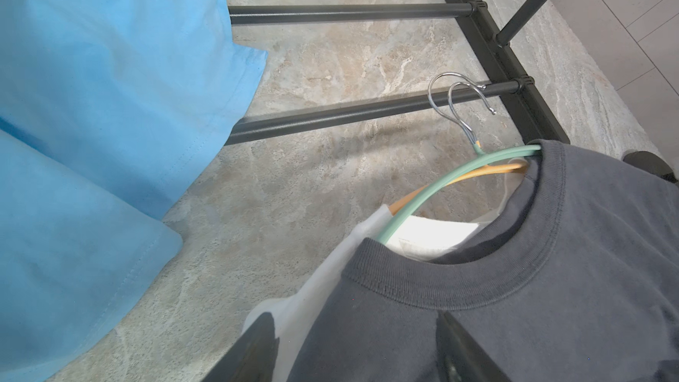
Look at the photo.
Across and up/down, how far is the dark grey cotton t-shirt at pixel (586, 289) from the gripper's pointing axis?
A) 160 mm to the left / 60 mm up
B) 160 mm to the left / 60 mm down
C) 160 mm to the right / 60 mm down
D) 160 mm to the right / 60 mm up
C
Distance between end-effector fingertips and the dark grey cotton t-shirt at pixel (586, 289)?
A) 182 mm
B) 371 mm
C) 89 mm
A
